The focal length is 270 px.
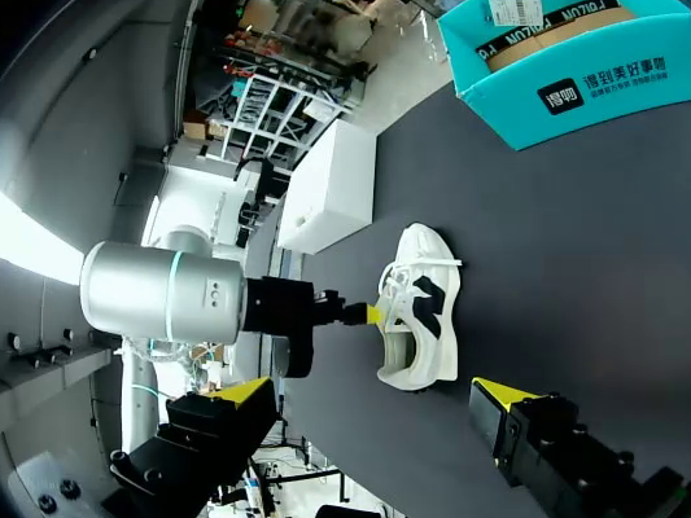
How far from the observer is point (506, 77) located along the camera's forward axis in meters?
0.23

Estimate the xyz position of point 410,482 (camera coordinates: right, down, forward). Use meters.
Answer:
(0.115, 0.433, 0.386)

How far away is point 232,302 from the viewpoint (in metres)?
0.25

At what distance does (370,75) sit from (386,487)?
3939mm

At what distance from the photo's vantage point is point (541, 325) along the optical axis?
0.28 m

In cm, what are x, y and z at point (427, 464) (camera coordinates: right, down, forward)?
(13.9, 36.8, 37.1)

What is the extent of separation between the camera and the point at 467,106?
477 millimetres

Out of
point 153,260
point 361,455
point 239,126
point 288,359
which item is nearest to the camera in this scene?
point 153,260

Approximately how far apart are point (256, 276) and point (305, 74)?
2594mm

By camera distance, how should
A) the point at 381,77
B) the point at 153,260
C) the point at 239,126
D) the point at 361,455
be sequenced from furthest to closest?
the point at 239,126
the point at 381,77
the point at 361,455
the point at 153,260

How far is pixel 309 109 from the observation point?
3.26 meters

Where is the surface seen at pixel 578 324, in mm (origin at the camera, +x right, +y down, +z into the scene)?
(283, 74, 234)

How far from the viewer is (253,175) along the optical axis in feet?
11.82

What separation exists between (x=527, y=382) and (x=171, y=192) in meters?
5.41

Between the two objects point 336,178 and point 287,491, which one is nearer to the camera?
point 336,178

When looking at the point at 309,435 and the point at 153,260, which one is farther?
the point at 309,435

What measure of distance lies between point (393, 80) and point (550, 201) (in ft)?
9.39

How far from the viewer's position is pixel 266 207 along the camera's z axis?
3.92 meters

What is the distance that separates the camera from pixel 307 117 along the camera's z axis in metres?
3.97

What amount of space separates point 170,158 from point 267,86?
8.712ft

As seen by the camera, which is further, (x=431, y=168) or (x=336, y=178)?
(x=336, y=178)

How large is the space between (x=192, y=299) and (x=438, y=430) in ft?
1.38

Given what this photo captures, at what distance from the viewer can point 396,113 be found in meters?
2.27
